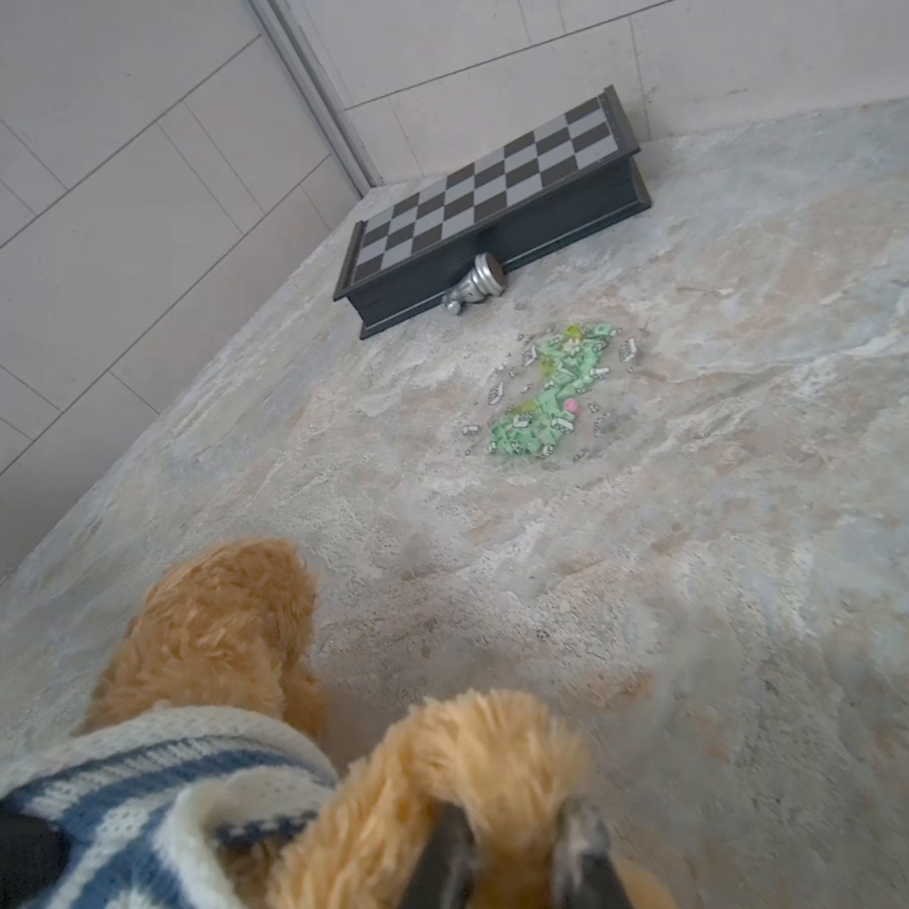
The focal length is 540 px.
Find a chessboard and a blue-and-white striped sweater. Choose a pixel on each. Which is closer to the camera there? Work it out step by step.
Chessboard: pixel (559, 183), depth ≈ 38.1 cm
Blue-and-white striped sweater: pixel (142, 894), depth ≈ 9.8 cm
Depths: 9.8 < 38.1
Closer: blue-and-white striped sweater
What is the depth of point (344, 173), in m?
0.703
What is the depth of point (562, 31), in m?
0.448
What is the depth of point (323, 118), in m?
0.656
